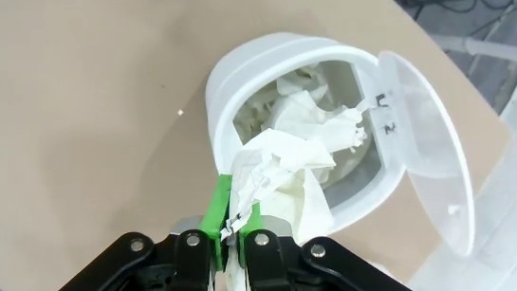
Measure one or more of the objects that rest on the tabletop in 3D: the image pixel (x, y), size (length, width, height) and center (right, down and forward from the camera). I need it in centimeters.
1. white plastic trash bin: [413, 131]; [14.0, 11.0, 24.0]; [4.5, -1.1, 23.3] cm

